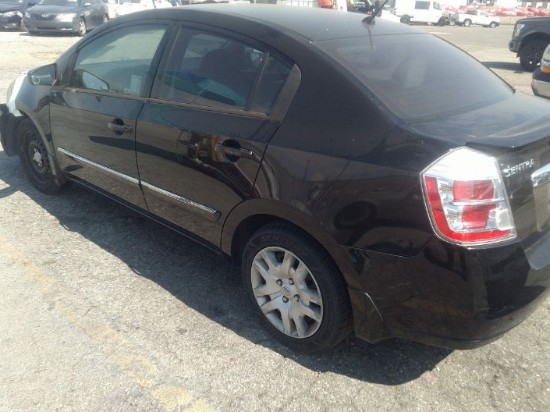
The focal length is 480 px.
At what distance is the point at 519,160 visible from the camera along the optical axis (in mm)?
1942

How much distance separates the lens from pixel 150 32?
3.21 m

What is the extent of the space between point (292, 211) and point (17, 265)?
2.20 m

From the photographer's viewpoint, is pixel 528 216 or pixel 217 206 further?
pixel 217 206

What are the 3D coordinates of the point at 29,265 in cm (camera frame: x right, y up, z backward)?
(-170, -41, -338)

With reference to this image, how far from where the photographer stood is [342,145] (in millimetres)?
2127

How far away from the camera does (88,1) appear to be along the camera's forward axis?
17611 mm

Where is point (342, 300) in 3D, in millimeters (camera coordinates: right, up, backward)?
(324, -453, -2291)

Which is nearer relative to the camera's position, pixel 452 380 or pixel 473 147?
pixel 473 147

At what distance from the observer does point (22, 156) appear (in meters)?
4.60

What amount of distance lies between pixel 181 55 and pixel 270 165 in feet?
3.59

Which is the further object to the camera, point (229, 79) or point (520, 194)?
point (229, 79)

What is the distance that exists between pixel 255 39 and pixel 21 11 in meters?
19.4

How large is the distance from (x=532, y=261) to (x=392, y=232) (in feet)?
2.04

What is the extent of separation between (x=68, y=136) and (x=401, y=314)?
293 centimetres

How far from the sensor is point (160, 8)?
10.5 feet

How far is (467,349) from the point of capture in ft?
6.82

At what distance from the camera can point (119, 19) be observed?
3.53 metres

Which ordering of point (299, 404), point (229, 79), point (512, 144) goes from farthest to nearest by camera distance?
1. point (229, 79)
2. point (299, 404)
3. point (512, 144)

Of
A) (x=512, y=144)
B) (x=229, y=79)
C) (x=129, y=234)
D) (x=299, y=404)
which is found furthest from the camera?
(x=129, y=234)

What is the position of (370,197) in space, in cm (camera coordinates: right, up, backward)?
(41, 4, -202)

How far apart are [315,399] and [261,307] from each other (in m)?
0.59

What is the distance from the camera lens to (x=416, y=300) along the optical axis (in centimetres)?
205
